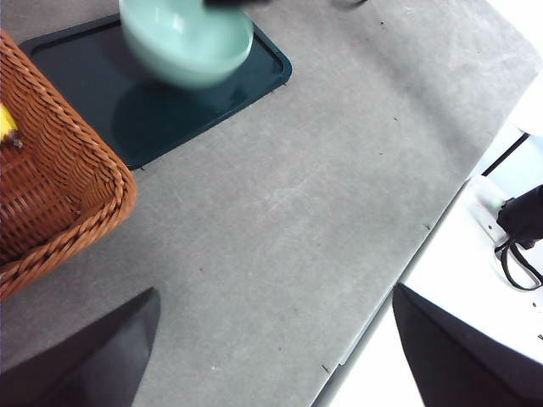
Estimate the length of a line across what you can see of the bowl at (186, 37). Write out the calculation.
True span ~ 11.7 cm
Edges: (128, 44), (251, 44)
Span in the image = 251 - 128 = 123 px
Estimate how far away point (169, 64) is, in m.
0.355
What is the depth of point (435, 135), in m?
0.554
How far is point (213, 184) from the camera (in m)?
0.384
